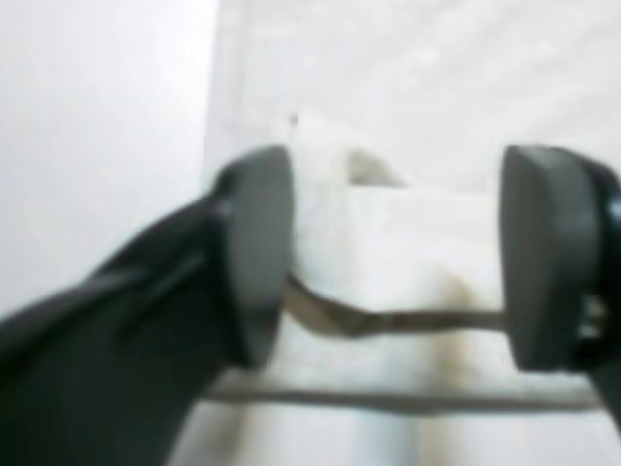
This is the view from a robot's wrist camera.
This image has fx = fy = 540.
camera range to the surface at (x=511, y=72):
0.194 m.
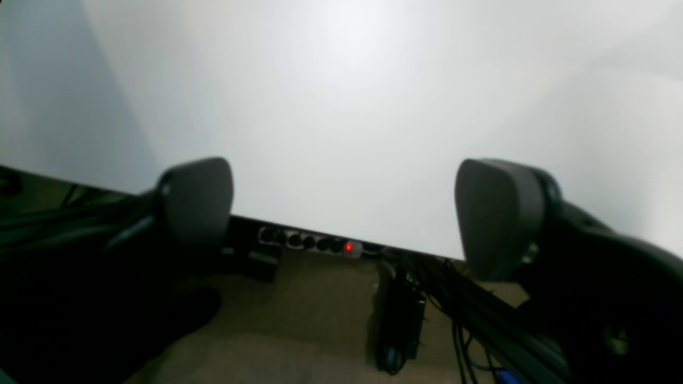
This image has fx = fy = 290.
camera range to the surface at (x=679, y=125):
0.213 m.
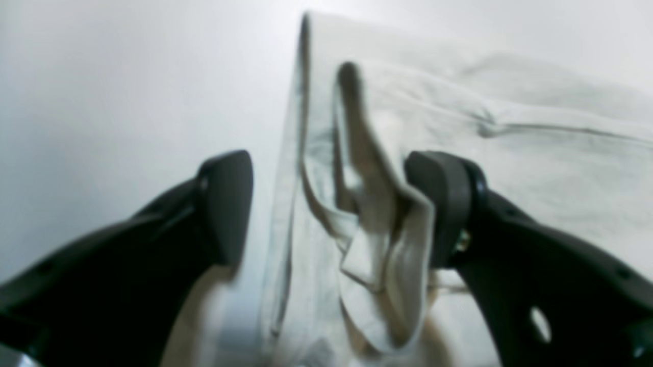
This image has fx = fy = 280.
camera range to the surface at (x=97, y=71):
0.107 m.
